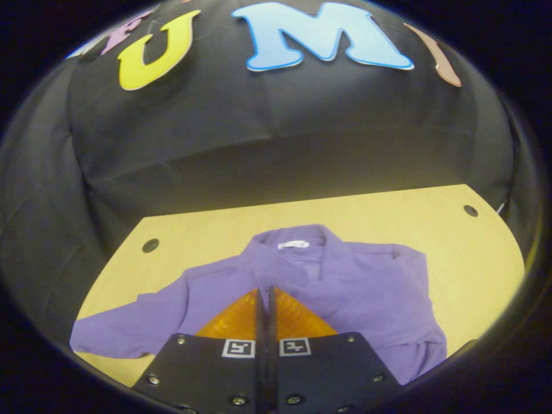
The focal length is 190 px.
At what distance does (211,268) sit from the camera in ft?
0.981

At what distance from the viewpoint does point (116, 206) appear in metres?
0.502

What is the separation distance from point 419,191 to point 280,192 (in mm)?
415

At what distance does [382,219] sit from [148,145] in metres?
0.647

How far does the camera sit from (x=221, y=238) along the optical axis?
1.296 feet

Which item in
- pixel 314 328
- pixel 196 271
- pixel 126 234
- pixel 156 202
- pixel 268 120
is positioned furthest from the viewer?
pixel 126 234

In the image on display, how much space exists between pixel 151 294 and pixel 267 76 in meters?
0.534

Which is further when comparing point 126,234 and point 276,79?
point 126,234

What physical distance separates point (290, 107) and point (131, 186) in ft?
1.789

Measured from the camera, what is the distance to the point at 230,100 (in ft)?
1.110

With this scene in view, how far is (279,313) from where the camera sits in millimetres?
102

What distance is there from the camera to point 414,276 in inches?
7.70

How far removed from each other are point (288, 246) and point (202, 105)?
40.4cm

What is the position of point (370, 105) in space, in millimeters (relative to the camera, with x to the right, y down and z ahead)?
(211, -253, 309)

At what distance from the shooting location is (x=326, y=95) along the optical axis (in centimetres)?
31.0

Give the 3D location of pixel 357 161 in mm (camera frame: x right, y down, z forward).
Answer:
(197, -124, 404)

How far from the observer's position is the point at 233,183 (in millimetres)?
468

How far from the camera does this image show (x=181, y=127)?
381 millimetres

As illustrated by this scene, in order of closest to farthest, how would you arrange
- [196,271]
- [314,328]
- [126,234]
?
[314,328] → [196,271] → [126,234]

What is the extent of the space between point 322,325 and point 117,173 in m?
0.698

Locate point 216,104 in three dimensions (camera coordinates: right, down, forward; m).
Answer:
(-0.132, -0.266, 0.347)

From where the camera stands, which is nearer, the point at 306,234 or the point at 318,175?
the point at 306,234

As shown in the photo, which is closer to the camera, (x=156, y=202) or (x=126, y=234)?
(x=156, y=202)
